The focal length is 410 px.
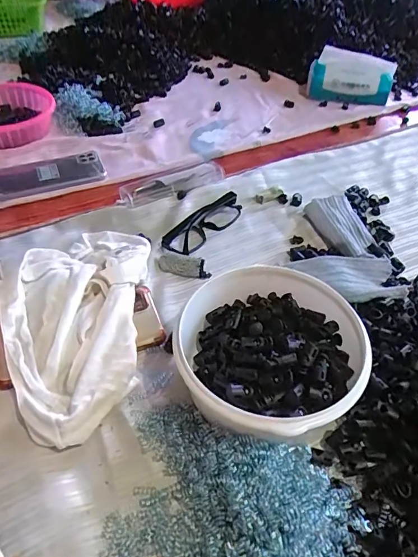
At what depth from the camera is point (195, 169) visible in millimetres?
654

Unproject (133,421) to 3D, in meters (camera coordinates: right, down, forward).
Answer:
(-0.069, 0.130, 0.378)

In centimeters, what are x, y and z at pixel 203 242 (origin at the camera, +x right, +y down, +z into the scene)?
(-0.7, -4.8, 55.9)

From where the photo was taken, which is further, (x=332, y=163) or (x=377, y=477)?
(x=332, y=163)

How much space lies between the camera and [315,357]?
1.124ft

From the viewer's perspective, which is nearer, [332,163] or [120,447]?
[120,447]

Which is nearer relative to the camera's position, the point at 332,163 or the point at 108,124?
the point at 332,163

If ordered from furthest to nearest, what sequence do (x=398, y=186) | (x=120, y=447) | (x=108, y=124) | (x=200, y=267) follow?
(x=108, y=124)
(x=398, y=186)
(x=200, y=267)
(x=120, y=447)

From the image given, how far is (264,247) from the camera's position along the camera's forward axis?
0.55 meters

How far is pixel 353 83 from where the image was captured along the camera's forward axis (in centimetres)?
84.0

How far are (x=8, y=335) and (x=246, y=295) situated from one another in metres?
0.24

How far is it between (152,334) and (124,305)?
0.05 m

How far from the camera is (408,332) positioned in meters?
0.40

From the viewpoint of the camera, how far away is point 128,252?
1.519ft

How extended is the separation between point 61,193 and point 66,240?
6.50 inches

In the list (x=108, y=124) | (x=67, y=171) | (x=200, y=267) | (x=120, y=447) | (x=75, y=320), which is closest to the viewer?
(x=120, y=447)

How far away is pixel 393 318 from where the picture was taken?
1.382 ft

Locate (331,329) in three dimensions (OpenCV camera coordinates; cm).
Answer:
(11.6, 4.8, 39.0)

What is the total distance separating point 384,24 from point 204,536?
1.11 meters

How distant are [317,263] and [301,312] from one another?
0.08 meters

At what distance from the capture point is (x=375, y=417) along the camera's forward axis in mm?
354

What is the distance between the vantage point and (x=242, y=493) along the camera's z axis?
30.8 cm

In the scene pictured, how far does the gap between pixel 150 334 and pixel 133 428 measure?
100mm
